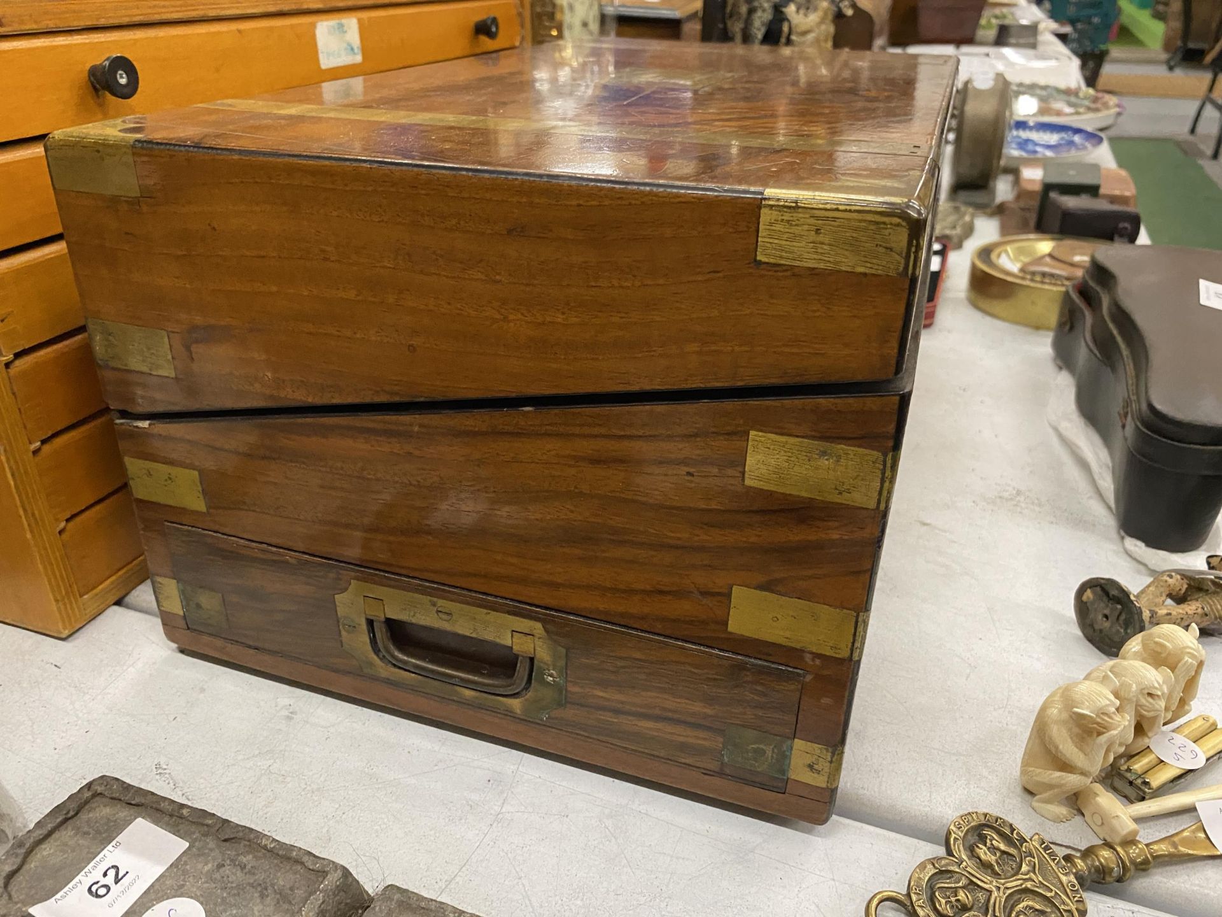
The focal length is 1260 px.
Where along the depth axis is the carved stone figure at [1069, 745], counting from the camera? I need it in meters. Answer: ~0.384 meters
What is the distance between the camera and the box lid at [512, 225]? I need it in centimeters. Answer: ~34.2 centimeters
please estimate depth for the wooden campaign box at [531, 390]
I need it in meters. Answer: ~0.362 meters
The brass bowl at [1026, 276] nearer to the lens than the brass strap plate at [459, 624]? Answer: No
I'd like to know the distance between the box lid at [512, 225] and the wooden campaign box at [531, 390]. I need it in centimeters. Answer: ~4.8 centimeters
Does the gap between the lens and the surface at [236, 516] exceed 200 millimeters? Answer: Yes
